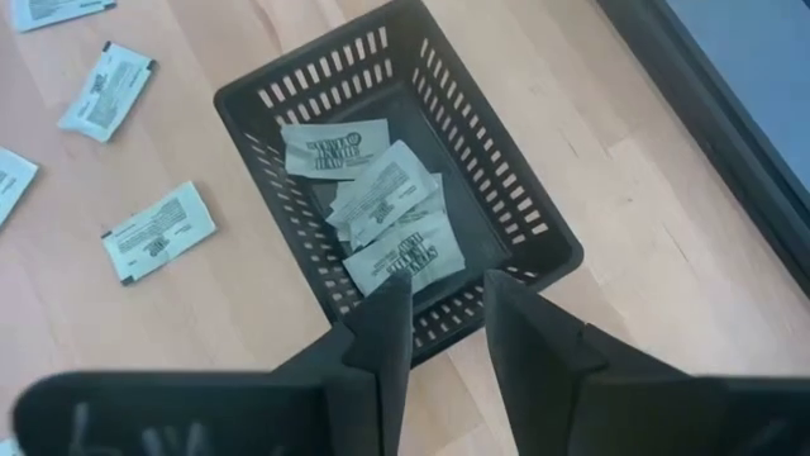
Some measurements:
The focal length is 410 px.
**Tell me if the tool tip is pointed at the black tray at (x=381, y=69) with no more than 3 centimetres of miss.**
no

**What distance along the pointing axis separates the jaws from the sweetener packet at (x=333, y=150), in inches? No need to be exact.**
6 inches

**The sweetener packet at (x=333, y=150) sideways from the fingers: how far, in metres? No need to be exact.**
left: 0.05 metres

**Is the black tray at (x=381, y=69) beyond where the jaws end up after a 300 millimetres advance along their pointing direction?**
no

